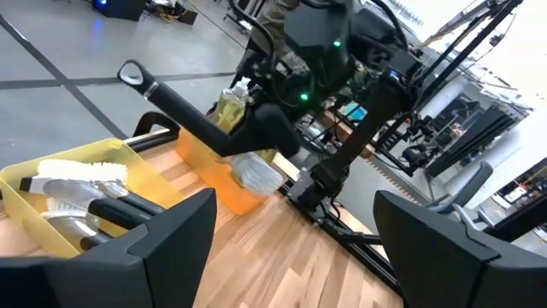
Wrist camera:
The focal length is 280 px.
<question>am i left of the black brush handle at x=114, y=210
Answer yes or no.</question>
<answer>no</answer>
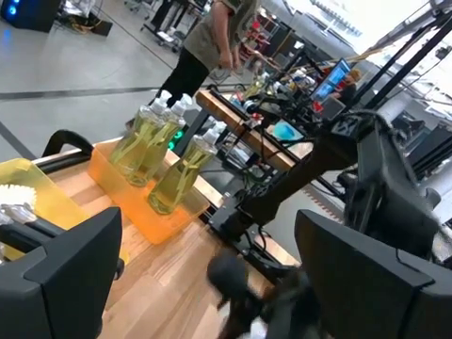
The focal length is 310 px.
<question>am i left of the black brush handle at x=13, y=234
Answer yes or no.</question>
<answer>no</answer>
